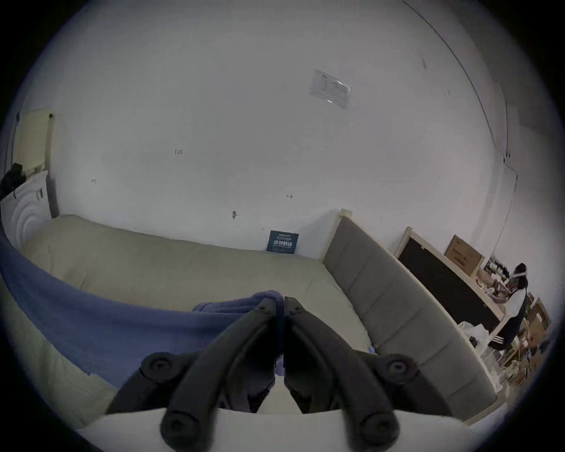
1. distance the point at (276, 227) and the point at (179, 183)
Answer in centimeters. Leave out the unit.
58.0
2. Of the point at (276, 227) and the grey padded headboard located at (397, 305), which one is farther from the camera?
point at (276, 227)
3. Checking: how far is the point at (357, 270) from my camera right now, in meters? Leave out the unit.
0.702
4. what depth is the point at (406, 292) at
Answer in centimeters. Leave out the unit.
44.0
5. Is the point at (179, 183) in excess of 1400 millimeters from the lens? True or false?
False
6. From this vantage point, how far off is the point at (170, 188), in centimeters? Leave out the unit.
71.8
